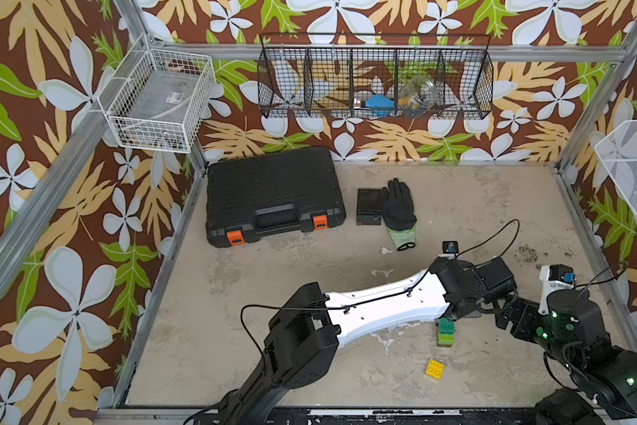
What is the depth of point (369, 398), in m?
0.805
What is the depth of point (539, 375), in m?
0.830
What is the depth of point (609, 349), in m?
0.550
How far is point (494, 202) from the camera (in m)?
1.133
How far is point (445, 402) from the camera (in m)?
0.801
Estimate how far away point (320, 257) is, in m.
1.019
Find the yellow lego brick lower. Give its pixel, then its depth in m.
(436, 369), 0.819 m
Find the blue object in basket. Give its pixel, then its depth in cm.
(382, 106), 95.4 cm
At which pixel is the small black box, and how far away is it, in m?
(370, 204), 1.093 m
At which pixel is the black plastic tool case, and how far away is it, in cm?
(278, 192), 108.5 cm
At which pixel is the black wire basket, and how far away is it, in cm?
(308, 76), 98.5 cm
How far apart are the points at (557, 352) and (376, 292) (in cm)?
31.2
